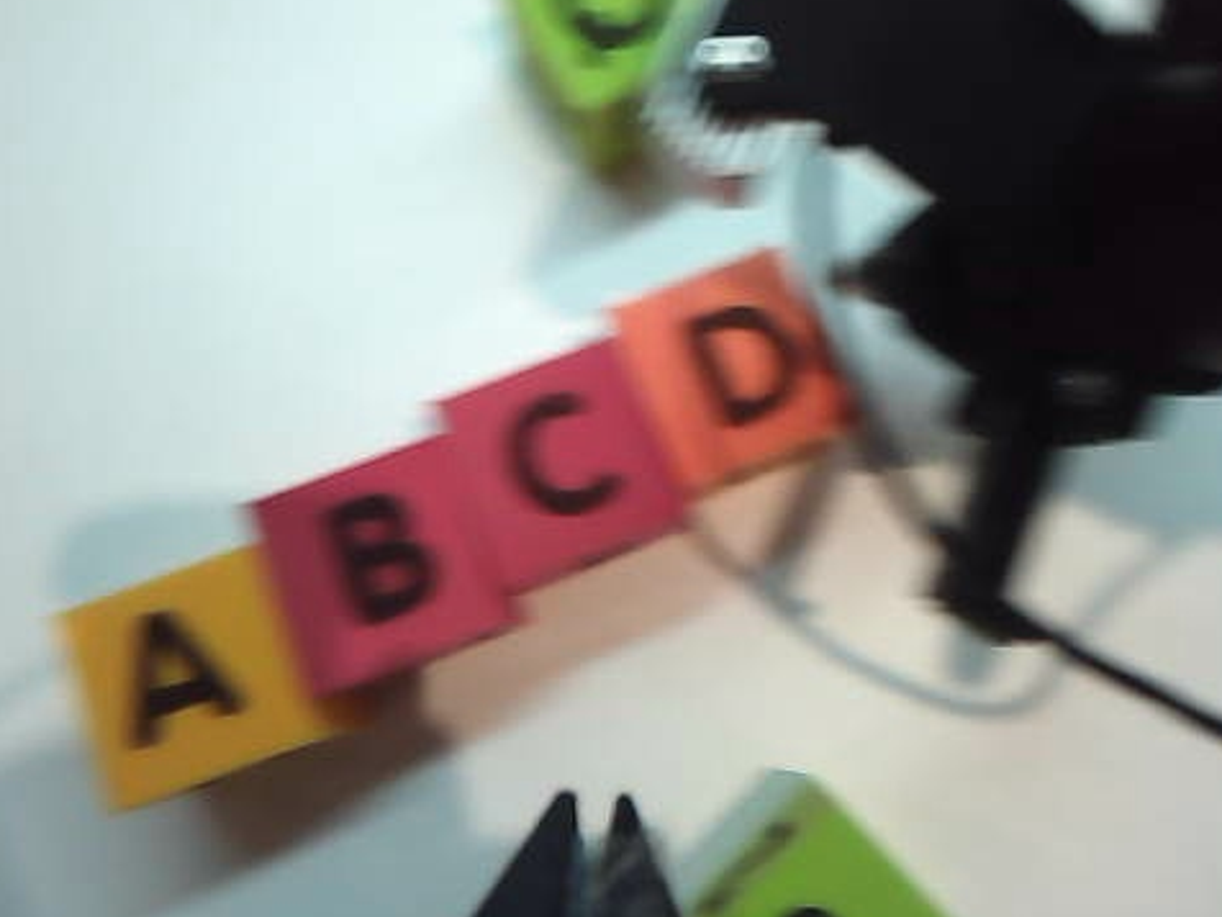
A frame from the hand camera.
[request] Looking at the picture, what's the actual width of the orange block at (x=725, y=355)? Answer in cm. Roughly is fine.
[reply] 5 cm
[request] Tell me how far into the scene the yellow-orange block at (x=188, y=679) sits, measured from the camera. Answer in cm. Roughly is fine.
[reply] 28 cm
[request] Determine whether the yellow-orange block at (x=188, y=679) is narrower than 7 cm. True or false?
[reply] True
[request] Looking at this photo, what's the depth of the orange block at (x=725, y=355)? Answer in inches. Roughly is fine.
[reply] 12 in
